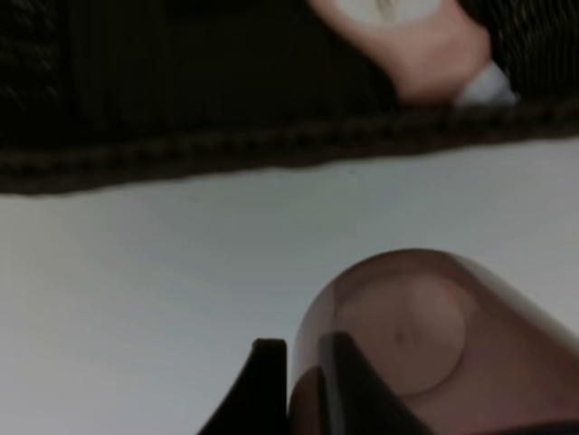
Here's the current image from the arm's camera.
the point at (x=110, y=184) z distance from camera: 0.279 m
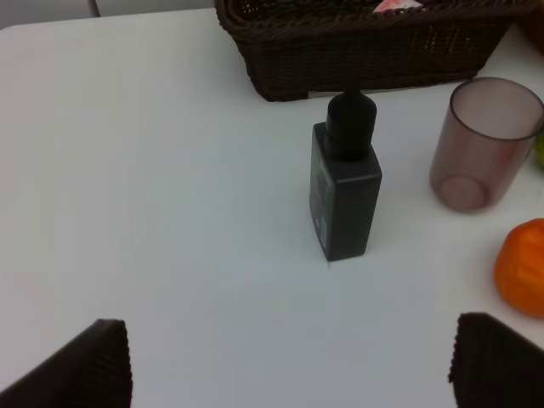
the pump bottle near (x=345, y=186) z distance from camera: 0.350 m
